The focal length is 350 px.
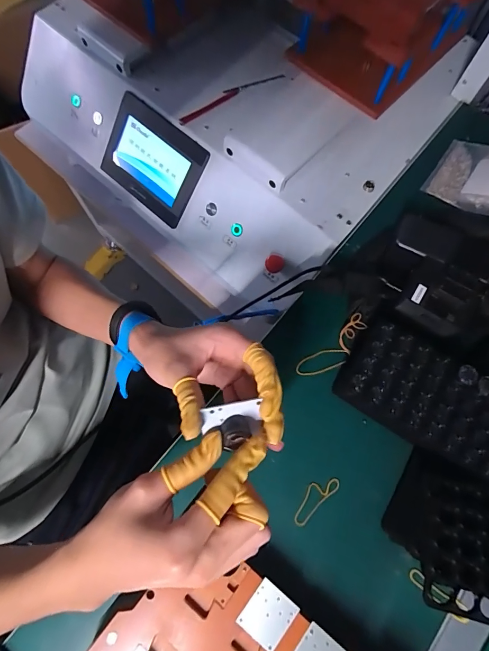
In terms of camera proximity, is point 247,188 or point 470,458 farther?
point 247,188

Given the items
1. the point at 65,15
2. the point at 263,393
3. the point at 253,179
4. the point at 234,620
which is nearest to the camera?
the point at 263,393

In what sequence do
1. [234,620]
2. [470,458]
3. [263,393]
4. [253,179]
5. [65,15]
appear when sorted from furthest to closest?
[65,15]
[253,179]
[470,458]
[234,620]
[263,393]

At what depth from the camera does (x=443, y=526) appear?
1.168 feet

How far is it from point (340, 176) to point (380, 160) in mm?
74

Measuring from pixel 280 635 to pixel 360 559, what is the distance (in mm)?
113

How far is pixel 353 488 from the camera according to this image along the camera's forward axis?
420mm

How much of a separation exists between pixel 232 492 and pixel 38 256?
33.4 cm

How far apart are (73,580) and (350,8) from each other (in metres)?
0.68

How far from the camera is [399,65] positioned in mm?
477

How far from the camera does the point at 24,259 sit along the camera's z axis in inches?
14.33

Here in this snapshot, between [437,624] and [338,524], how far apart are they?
0.15 metres

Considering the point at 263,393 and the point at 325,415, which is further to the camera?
the point at 325,415

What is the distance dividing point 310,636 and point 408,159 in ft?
2.12

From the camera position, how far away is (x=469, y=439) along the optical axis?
0.39 metres

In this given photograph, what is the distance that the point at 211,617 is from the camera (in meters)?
0.34

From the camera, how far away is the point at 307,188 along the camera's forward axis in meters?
0.55

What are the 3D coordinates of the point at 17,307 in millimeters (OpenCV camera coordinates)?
(-269, -22, 414)

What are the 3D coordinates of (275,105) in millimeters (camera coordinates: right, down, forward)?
(55, -383, 606)

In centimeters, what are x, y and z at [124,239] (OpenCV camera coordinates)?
(-38.8, -27.8, 112.4)

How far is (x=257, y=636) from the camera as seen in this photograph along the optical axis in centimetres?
34.0

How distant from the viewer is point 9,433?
1.276 ft
